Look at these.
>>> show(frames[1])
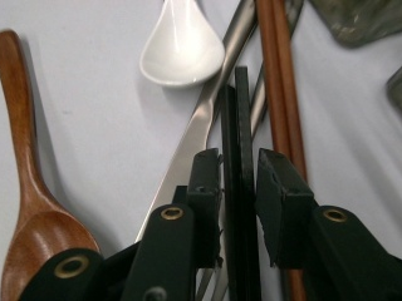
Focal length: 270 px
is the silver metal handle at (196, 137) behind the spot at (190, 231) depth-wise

Yes

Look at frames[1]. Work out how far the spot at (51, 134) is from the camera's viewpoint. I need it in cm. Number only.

14.2

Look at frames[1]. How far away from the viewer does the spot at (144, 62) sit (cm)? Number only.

13.7

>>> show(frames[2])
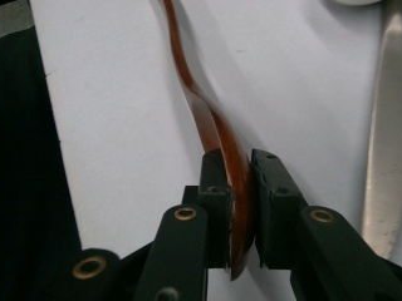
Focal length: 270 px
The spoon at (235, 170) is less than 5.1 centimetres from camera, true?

No

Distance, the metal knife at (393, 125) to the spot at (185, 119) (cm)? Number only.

9.1

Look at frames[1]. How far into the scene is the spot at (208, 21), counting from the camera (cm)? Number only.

16.2

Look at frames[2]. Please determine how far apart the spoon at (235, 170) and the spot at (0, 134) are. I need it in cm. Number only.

24.7

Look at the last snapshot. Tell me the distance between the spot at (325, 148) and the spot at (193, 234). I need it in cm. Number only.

8.0

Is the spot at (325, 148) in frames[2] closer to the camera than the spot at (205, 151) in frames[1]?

No

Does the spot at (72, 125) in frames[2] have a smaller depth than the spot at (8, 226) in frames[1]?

No

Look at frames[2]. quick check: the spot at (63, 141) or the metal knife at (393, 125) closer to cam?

metal knife at (393, 125)

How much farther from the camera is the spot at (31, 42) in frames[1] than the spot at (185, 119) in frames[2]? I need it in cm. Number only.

3.4

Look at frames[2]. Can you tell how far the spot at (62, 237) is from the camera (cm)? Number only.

20.9

